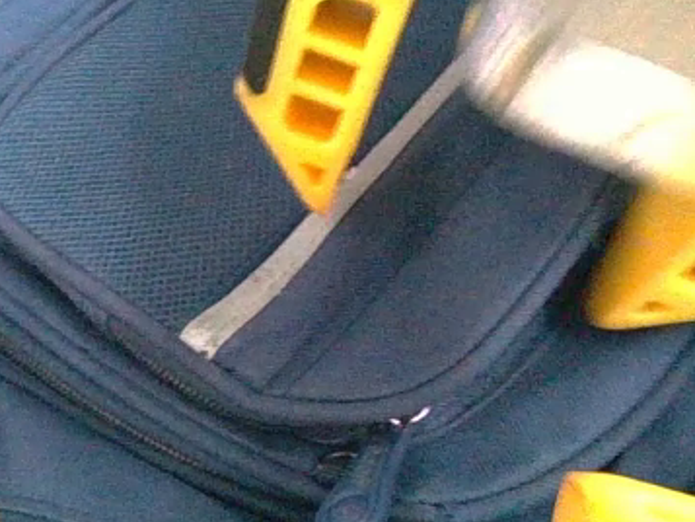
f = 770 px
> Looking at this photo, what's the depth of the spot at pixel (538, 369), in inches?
around 7.2 inches
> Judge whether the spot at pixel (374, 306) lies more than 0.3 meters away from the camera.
no
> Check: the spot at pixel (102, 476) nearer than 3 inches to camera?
no
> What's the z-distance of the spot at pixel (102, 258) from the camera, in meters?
around 0.176 meters
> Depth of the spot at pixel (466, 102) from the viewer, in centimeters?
around 20.5 centimeters
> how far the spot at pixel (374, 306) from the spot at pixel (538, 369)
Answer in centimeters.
around 4.1 centimeters
